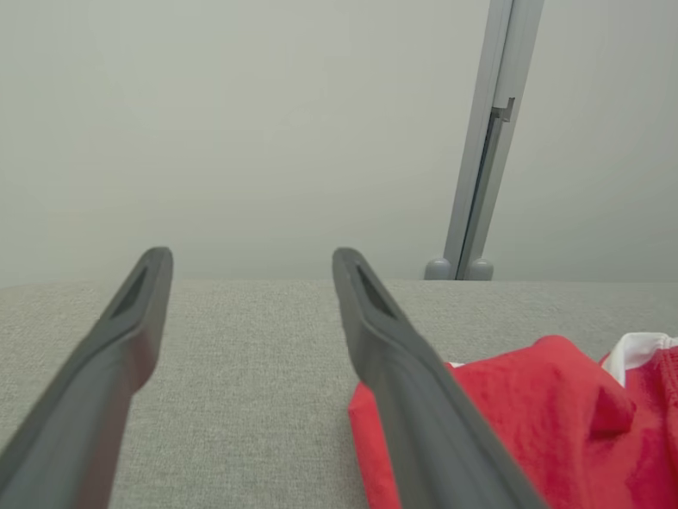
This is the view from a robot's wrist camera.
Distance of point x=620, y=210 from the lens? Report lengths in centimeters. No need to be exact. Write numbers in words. seventy-four centimetres
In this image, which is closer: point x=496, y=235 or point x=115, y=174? point x=115, y=174
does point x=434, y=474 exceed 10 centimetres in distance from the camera no
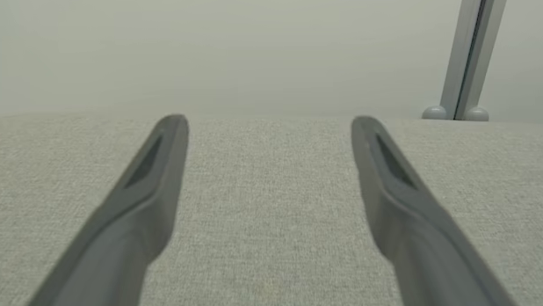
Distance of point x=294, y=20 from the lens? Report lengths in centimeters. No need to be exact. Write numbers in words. sixty-six centimetres
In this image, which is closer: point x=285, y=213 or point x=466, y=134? point x=285, y=213
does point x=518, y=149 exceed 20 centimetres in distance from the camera yes
